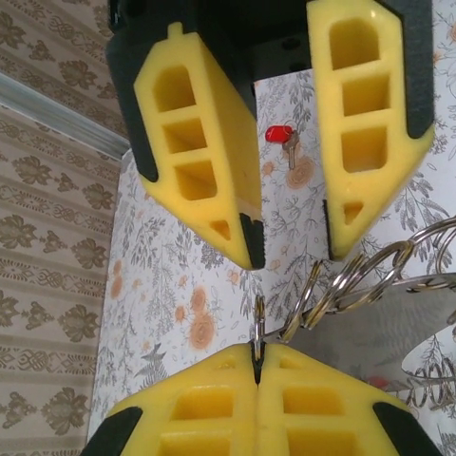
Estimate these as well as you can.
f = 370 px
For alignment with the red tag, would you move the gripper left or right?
right

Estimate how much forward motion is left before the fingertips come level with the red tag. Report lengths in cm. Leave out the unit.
39.7

